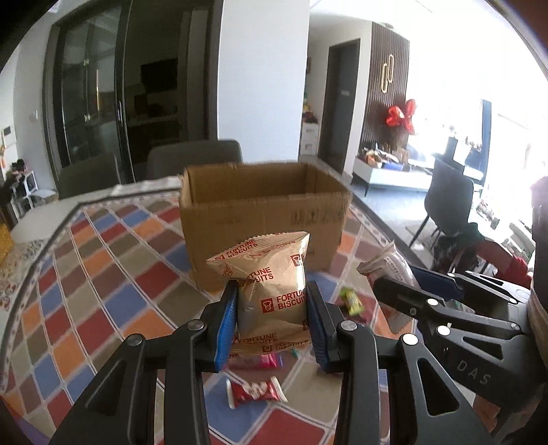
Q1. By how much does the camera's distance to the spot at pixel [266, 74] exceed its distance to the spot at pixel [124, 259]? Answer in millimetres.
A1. 759mm

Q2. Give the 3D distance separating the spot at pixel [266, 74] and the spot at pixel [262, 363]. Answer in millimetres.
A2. 1496mm

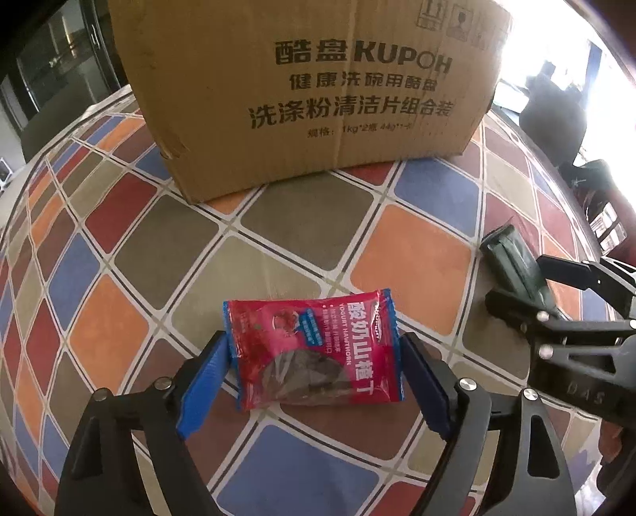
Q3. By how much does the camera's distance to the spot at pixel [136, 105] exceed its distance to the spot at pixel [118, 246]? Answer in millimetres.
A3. 106mm

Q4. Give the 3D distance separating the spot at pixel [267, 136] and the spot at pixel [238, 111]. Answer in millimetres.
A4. 24mm

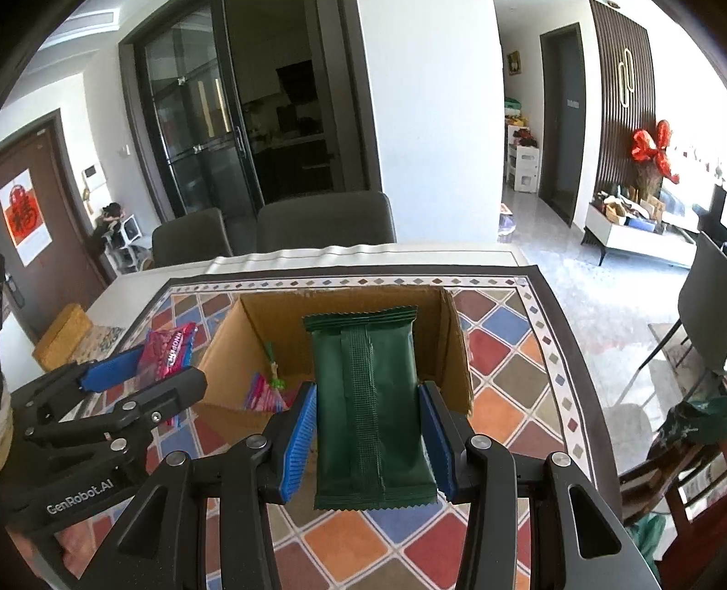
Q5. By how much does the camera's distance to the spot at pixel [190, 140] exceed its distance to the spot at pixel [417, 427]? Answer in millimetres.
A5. 1225mm

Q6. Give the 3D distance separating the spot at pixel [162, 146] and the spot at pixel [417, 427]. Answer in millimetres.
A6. 2105mm

